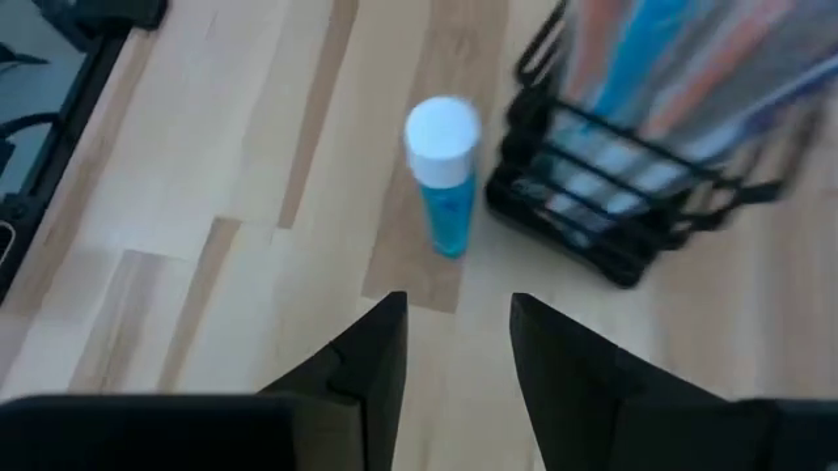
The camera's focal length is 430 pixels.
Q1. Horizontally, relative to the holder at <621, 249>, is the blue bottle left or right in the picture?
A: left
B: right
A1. A

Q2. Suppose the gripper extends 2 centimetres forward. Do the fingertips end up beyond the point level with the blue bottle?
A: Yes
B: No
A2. B

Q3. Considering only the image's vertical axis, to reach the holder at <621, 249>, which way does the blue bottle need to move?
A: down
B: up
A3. A

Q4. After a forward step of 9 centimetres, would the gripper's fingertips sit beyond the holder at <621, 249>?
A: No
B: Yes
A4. B

